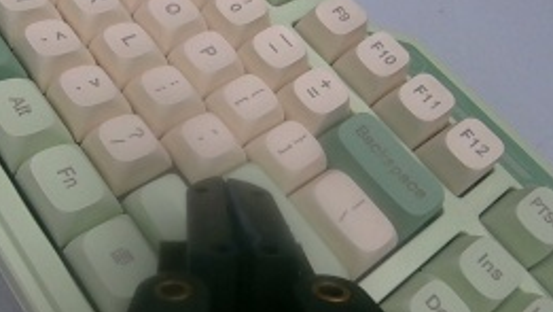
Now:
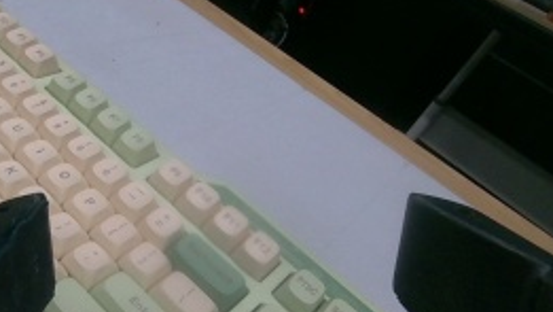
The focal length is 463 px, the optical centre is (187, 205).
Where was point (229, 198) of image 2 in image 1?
[419, 61]
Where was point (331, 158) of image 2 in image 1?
[548, 17]
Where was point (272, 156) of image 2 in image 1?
[460, 9]
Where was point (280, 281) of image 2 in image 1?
[493, 199]
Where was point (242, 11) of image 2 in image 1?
out of view
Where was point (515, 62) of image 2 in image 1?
out of view
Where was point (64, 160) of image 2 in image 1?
out of view
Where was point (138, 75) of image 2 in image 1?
out of view
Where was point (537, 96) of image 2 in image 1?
out of view
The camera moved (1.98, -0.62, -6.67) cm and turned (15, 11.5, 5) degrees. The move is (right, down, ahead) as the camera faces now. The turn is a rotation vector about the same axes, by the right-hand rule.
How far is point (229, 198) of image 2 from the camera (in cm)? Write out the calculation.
Match in image 1: (419, 61)
Lens distortion: small
Corrected for the turn = (419, 61) rotated by (-15, -11.5, -5) degrees = (297, 179)
Shift in x = 297 − 229 = 68 px
Pixels from centre = 297 − 187 = 110 px
Depth = (focal length × move right − pixels from centre × move ahead) / shift = (463 × 1.98 − 110 × (-6.67)) / 68 = (916.74 − (-733.7)) / 68 = 1650.44 / 68 = 24.3 cm
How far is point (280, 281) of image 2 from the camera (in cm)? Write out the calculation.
Match in image 1: (493, 199)
Lens distortion: small
Corrected for the turn = (493, 199) rotated by (-15, -11.5, -5) degrees = (382, 296)
Shift in x = 382 − 280 = 102 px
Pixels from centre = 382 − 187 = 195 px
Depth = (focal length × move right − pixels from centre × move ahead) / shift = (463 × 1.98 − 195 × (-6.67)) / 102 = (916.74 − (-1300.65)) / 102 = 2217.39 / 102 = 21.7 cm
